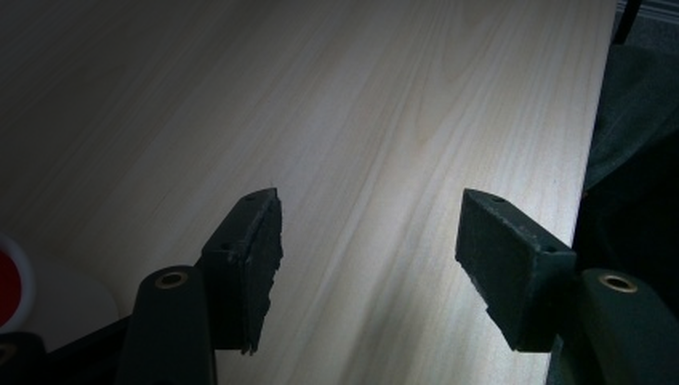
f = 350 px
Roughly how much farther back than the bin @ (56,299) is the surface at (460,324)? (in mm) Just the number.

34

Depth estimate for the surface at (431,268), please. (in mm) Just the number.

138

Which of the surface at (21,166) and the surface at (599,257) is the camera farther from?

surface at (599,257)

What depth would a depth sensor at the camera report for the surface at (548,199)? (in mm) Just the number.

147

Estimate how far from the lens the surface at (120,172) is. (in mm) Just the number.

164

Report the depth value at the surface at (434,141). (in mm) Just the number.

162

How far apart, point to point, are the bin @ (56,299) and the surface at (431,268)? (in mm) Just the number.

122

